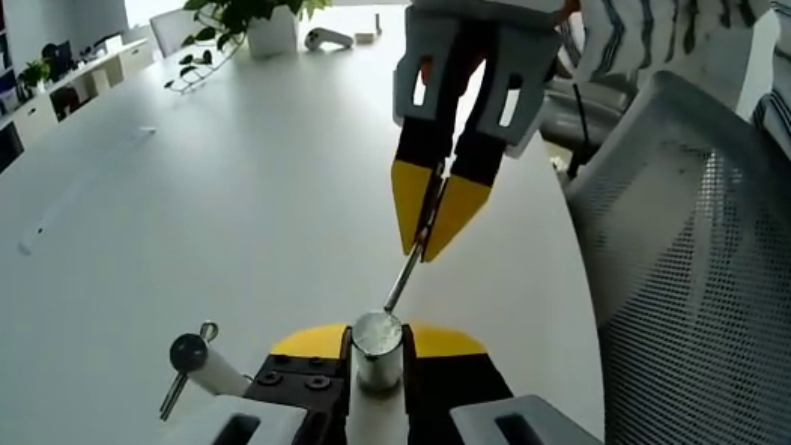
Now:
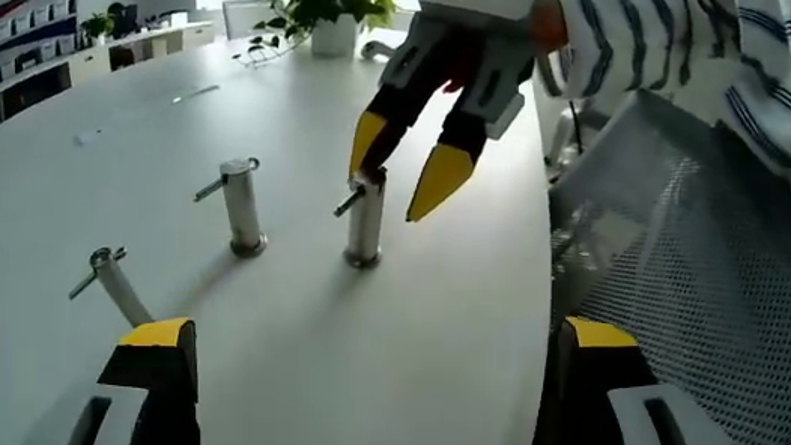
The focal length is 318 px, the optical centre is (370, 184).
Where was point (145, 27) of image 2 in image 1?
[81, 62]
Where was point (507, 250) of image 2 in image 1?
[543, 308]
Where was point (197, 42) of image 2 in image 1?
[137, 65]
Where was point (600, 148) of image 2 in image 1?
[622, 144]
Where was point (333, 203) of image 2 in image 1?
[324, 301]
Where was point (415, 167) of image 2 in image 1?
hidden
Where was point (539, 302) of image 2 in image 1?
[586, 367]
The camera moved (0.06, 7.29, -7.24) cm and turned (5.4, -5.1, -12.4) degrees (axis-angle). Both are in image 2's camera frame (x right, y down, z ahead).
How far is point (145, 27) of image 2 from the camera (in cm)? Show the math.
Same point in image 1: (81, 62)
Lens distortion: too large to triangulate
Depth by eye ≈ 250.5 cm
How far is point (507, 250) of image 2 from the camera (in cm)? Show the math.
Same point in image 1: (543, 308)
Lens distortion: too large to triangulate
Depth by eye ≈ 23.4 cm
